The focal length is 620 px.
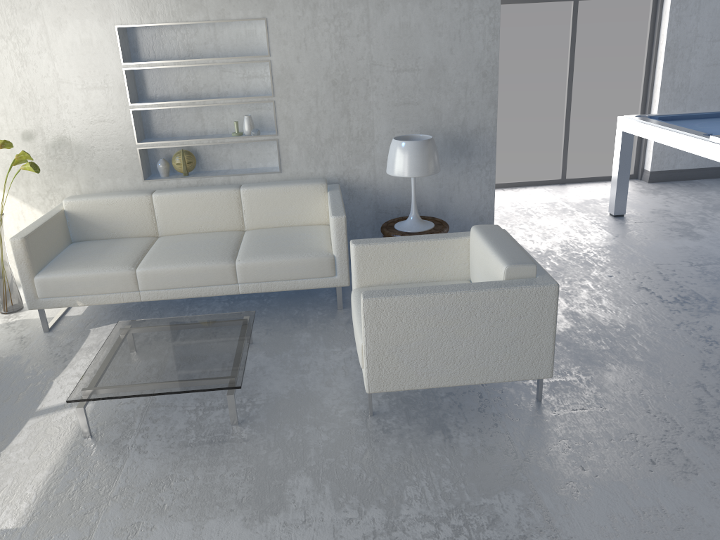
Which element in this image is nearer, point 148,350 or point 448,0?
point 148,350

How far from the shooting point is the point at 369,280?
3.14 meters

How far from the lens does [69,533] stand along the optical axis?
2.17 metres

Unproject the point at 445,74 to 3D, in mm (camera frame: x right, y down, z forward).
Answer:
(565, -1291, 4125)

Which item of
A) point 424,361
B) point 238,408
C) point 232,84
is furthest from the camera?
point 232,84

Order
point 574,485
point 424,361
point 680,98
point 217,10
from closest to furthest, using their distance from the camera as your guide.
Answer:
point 574,485, point 424,361, point 217,10, point 680,98

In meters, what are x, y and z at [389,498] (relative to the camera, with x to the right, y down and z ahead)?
(0.11, 0.82, 2.25)

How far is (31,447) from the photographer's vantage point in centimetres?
264

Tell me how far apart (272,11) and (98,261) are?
1869 mm

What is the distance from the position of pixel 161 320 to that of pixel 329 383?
100 cm

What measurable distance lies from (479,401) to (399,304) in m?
0.67

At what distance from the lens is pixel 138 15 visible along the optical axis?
386 cm

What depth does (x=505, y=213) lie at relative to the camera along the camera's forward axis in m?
5.49

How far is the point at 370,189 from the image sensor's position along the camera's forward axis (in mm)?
4365

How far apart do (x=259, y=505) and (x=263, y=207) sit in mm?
2262

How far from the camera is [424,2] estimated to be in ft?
13.0

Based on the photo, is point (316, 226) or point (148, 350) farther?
point (316, 226)

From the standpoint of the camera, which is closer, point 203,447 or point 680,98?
point 203,447

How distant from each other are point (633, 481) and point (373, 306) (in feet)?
3.76

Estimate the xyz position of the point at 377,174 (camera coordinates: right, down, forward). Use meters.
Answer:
(0.12, -0.66, 4.33)

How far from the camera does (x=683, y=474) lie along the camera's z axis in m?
2.29

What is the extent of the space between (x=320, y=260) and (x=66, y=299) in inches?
58.7

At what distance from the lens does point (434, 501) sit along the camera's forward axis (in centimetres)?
222
